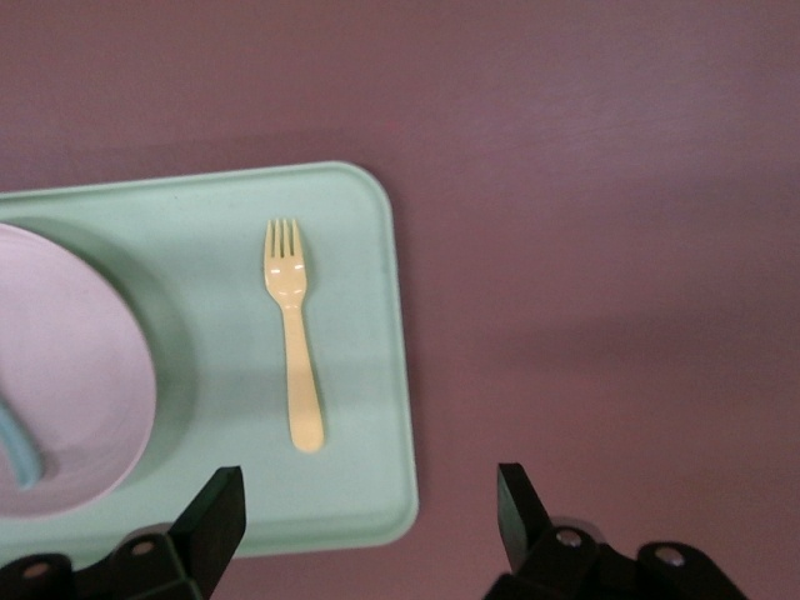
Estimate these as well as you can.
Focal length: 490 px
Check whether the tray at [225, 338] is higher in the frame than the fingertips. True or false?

True.

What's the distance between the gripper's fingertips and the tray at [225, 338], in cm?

I'd put it at 18.8 centimetres.

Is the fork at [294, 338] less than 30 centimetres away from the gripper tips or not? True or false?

True

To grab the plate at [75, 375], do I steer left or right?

I'm going with left.

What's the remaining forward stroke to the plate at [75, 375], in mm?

Around 156 millimetres forward.

